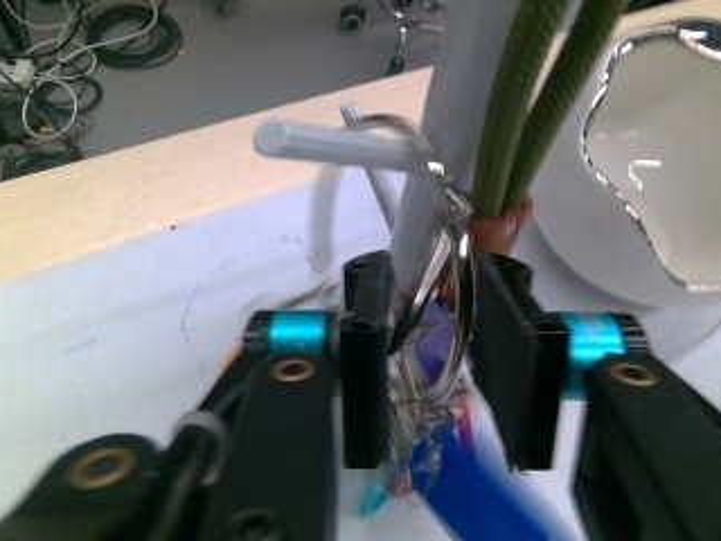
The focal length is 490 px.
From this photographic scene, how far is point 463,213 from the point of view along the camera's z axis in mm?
99

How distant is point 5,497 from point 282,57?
4.112 ft

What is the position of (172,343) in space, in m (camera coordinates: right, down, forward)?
(-0.090, 0.035, 0.239)

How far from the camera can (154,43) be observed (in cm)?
125.4

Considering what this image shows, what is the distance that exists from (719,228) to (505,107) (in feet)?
0.785

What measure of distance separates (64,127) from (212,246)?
3.421ft

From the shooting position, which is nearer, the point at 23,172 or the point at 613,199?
the point at 613,199

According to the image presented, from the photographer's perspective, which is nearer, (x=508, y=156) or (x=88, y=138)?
(x=508, y=156)

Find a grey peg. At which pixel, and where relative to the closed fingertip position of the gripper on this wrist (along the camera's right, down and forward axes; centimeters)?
(325, 140), offset (-2.1, -3.0, -2.7)

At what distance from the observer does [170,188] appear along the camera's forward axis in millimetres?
302

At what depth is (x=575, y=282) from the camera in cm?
25.7

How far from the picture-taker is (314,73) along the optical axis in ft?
4.147

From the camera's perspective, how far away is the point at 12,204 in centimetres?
28.9

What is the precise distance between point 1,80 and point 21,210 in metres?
1.104

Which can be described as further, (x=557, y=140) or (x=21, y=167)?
(x=21, y=167)

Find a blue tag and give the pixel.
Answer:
(460,474)

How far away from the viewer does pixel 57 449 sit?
214 mm

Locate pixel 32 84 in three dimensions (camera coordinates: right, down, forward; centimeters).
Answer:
(-73.0, -41.6, 112.4)

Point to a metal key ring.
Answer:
(433, 276)

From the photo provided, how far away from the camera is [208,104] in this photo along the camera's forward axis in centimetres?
118.0
